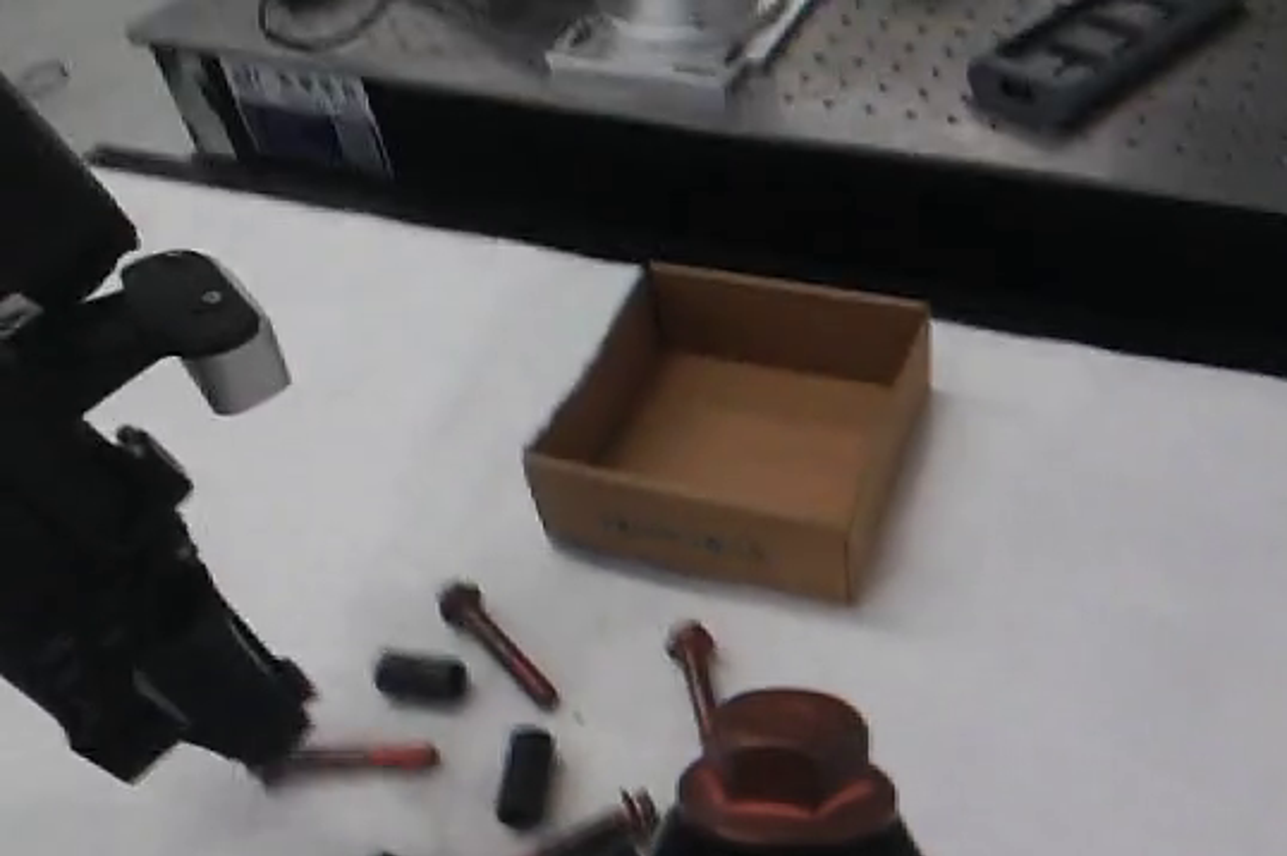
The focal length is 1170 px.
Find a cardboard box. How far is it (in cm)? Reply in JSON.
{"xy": [730, 436], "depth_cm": 57.7}
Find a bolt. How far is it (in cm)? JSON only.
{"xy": [465, 610], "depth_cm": 50.5}
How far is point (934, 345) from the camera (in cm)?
61.5
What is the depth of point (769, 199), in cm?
69.5
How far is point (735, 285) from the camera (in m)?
0.586
